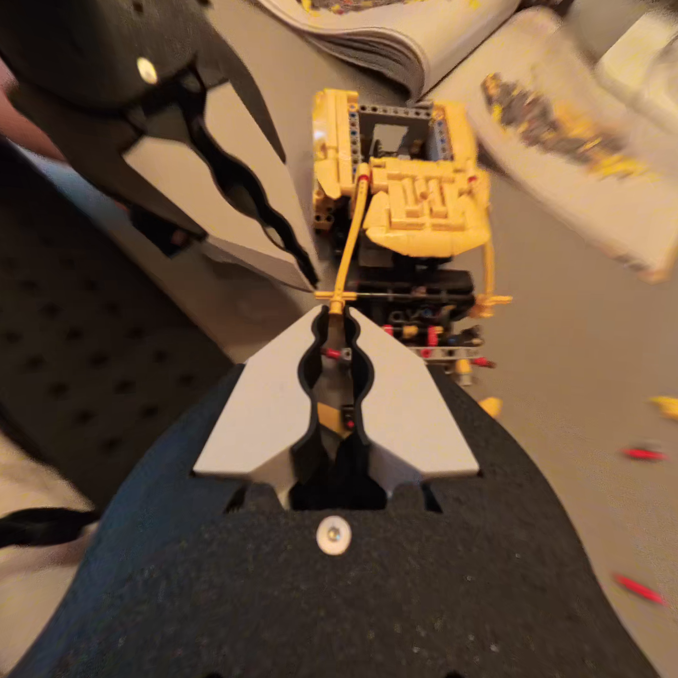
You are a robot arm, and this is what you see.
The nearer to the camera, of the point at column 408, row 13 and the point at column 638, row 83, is the point at column 408, row 13.
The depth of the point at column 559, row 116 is 11 inches.
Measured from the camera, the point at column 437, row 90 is 10 inches away.
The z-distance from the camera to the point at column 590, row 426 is 8 inches.
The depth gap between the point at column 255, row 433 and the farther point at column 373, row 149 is 6 inches.
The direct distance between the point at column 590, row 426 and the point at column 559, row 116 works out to 12 inches.
